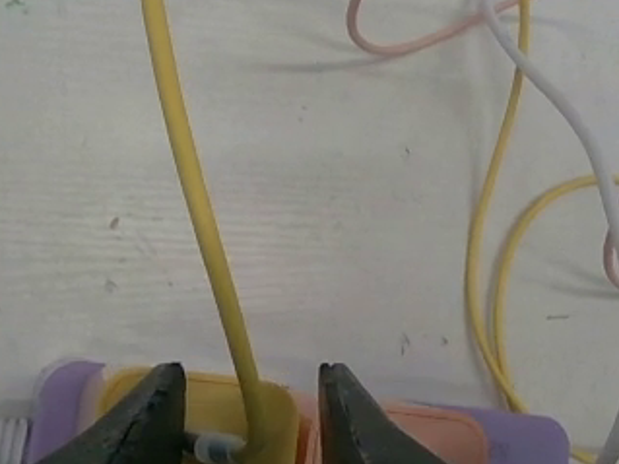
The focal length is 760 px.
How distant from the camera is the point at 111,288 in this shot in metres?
0.215

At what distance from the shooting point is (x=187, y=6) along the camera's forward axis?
9.29 inches

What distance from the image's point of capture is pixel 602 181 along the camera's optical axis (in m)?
0.285

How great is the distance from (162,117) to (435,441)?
0.125 meters

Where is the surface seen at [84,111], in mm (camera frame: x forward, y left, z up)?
(220, 66, 35)

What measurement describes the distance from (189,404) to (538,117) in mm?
184

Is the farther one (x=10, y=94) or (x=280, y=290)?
(x=280, y=290)

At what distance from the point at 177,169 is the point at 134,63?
0.035 m

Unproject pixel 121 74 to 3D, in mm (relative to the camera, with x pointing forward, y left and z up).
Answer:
(225, 56, 47)

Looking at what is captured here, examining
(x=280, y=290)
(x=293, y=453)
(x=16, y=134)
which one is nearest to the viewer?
(x=293, y=453)

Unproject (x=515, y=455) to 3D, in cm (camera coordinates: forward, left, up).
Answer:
(21.8, -6.0, -6.5)

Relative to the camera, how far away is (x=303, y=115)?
24.5cm

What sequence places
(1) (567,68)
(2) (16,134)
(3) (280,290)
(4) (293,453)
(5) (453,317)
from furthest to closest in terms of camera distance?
(1) (567,68), (5) (453,317), (3) (280,290), (2) (16,134), (4) (293,453)

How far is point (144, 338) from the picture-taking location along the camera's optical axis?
21.6 centimetres

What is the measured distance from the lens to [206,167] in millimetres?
230

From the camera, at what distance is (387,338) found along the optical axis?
24.3cm

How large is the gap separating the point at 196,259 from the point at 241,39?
2.82 inches

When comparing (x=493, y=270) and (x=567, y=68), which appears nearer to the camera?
(x=493, y=270)

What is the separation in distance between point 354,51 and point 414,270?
0.076 meters

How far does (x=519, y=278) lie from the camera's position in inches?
10.45

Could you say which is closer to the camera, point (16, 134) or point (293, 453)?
point (293, 453)

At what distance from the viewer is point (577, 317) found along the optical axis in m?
0.272
